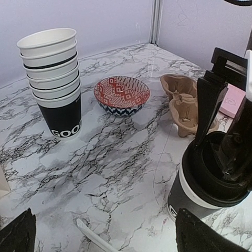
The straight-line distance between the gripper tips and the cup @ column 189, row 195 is 11 centimetres.
